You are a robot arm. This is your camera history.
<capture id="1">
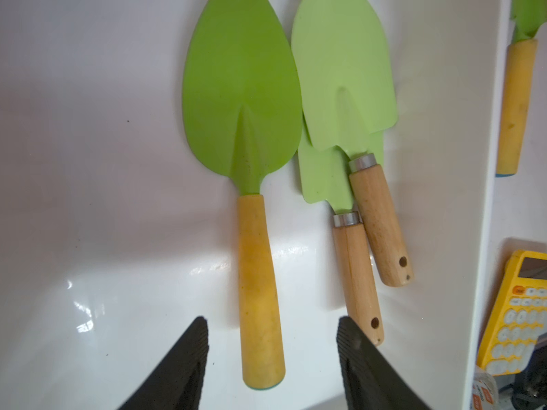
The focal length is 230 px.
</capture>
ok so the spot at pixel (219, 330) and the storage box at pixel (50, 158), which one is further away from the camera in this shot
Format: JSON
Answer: {"value": "spot at pixel (219, 330)"}
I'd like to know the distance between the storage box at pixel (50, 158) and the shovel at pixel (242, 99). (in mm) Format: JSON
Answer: {"value_mm": 104}
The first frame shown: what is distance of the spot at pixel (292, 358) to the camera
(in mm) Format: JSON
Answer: {"value_mm": 180}
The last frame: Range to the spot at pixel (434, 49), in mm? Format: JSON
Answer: {"value_mm": 137}
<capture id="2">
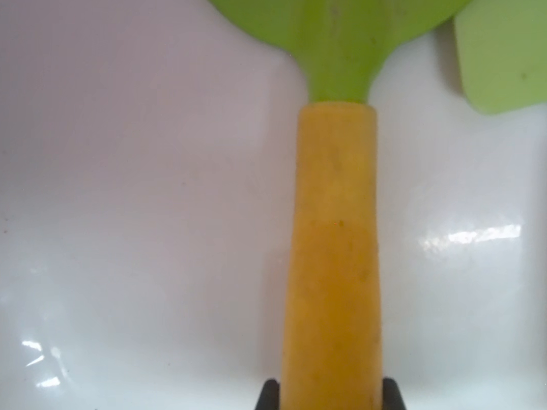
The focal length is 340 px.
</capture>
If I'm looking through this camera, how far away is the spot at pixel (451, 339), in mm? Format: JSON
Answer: {"value_mm": 92}
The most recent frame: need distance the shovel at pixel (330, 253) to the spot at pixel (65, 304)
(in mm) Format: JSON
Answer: {"value_mm": 91}
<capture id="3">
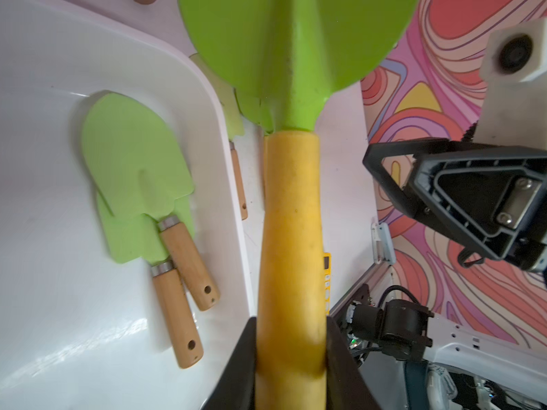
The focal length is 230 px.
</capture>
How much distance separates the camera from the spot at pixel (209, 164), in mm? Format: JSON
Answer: {"value_mm": 220}
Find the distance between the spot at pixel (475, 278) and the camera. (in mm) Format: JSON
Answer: {"value_mm": 552}
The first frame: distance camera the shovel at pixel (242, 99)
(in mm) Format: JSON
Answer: {"value_mm": 135}
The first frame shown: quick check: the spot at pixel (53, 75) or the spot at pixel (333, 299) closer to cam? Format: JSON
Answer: {"value": "spot at pixel (53, 75)"}
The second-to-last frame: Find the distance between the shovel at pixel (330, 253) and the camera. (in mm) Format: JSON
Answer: {"value_mm": 70}
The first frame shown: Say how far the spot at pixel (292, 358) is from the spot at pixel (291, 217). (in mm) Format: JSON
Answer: {"value_mm": 106}
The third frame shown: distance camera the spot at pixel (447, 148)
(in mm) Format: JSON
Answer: {"value_mm": 180}
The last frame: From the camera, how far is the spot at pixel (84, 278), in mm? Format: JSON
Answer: {"value_mm": 183}
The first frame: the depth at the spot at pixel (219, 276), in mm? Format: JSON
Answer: {"value_mm": 153}
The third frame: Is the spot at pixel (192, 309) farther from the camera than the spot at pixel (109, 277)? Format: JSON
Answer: {"value": true}
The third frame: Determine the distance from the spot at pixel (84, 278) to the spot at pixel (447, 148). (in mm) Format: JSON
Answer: {"value_mm": 302}
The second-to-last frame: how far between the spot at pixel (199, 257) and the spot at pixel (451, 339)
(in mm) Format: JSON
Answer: {"value_mm": 76}
